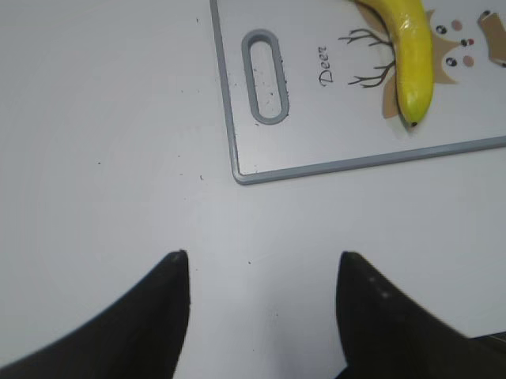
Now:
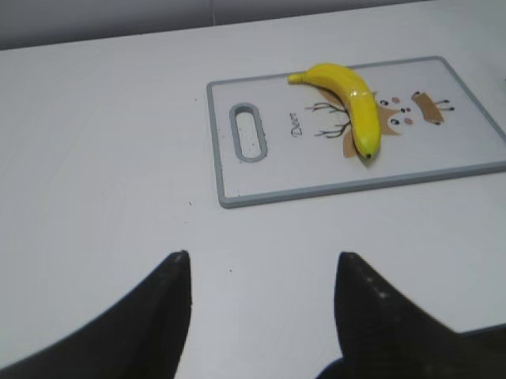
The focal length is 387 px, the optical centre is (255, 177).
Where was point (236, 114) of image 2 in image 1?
[250, 45]
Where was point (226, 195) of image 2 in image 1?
[241, 171]
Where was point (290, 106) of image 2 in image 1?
[320, 36]
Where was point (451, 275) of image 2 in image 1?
[486, 272]
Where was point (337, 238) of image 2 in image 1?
[366, 226]
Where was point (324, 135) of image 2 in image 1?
[360, 83]
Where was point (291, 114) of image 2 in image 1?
[320, 48]
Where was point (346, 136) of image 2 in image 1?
[388, 86]
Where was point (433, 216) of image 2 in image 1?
[478, 199]
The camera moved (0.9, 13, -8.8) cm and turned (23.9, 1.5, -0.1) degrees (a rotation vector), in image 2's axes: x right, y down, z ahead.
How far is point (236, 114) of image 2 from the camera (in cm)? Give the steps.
In image 1: (250, 45)
Lens distortion: small
With the camera's turn undone = (250, 45) rotated by (-23.9, -1.5, 0.1) degrees = (240, 211)
Shift in y = 211 - 114 = 97 px
Pixels from centre = 211 - 177 = 34 px
Depth = (focal length * move down - pixels from centre * move ahead) / shift = (387 * 13 - 34 * (-8.8)) / 97 = (5031 - (-299.2)) / 97 = 5330.2 / 97 = 55.0 cm
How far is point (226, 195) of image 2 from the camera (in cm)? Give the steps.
In image 1: (241, 171)
Lens distortion: small
With the camera's turn undone = (241, 171) rotated by (-23.9, -1.5, 0.1) degrees = (229, 341)
Shift in y = 341 - 195 = 146 px
Pixels from centre = 341 - 177 = 164 px
Depth = (focal length * move down - pixels from centre * move ahead) / shift = (387 * 13 - 164 * (-8.8)) / 146 = (5031 - (-1443.2)) / 146 = 6474.2 / 146 = 44.3 cm
